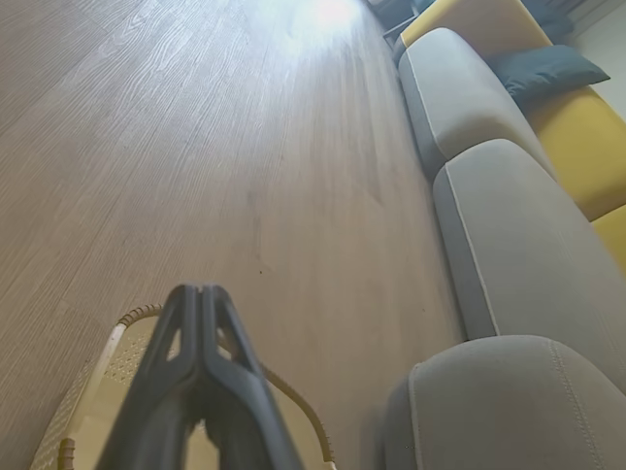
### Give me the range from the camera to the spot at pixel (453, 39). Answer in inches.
103.2

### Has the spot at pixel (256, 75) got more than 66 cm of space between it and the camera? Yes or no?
Yes

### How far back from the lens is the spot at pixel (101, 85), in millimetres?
832

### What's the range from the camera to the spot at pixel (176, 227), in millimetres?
785

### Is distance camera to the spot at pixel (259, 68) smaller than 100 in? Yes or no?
Yes

